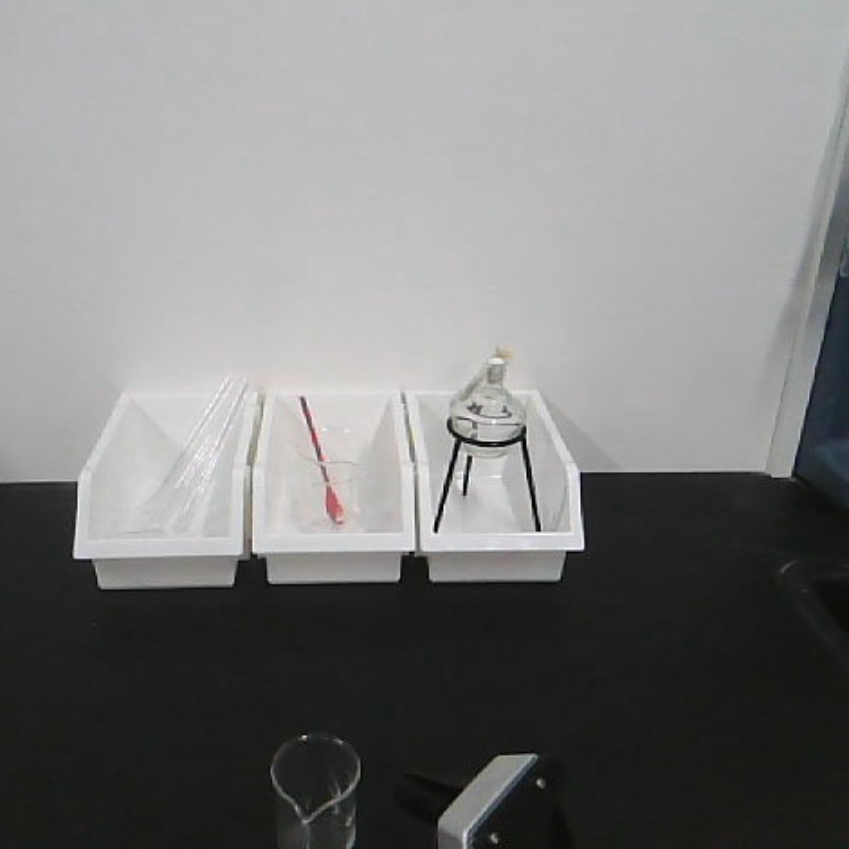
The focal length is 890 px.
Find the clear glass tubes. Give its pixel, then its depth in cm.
(166, 507), 97.5 cm
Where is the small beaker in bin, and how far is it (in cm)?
(348, 485), 99.4 cm
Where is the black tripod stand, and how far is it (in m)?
(458, 444), 1.017 m
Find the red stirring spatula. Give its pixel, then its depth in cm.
(336, 512), 95.5 cm
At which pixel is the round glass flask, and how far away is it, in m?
(487, 419), 0.926 m
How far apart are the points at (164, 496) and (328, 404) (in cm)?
21.3
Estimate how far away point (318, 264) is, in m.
0.956
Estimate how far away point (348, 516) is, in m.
0.957
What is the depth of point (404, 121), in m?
0.898
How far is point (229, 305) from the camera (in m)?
0.969
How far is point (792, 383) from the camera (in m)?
1.021
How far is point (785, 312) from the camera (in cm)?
99.8
